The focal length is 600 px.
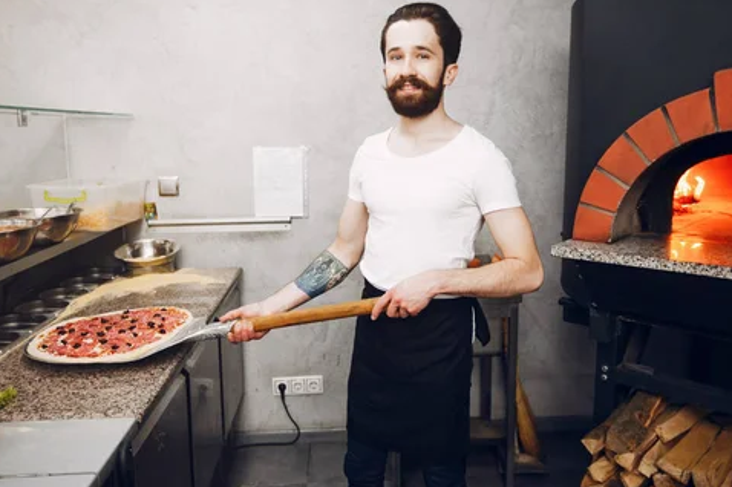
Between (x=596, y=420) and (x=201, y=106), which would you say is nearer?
(x=596, y=420)

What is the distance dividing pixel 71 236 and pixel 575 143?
187 centimetres

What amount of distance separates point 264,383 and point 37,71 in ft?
5.50

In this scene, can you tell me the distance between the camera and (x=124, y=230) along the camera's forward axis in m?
2.73

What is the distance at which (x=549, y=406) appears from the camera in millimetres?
2908

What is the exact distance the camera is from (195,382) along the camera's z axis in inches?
72.0

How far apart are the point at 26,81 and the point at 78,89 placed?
0.21 metres

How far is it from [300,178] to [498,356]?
117 cm

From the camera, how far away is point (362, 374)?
1.83m

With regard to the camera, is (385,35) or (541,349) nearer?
(385,35)

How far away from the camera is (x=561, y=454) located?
2.72 metres

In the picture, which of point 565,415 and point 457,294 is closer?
point 457,294

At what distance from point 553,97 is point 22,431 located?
233cm

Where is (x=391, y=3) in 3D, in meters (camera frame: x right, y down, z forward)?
(0.11, -1.04, 2.55)

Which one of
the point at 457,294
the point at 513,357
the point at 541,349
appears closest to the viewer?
the point at 457,294

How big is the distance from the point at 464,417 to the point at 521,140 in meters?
1.39

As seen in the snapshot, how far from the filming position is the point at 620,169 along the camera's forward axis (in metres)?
1.98

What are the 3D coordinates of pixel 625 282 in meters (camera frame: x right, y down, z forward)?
(0.82, 0.12, 1.89)

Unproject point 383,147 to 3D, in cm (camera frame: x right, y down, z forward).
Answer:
(5, -29, 179)

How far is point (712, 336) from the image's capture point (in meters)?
1.77

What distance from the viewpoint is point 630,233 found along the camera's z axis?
2.13 metres

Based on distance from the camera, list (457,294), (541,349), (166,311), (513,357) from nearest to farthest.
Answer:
(457,294)
(166,311)
(513,357)
(541,349)

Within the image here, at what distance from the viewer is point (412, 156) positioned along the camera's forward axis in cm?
173
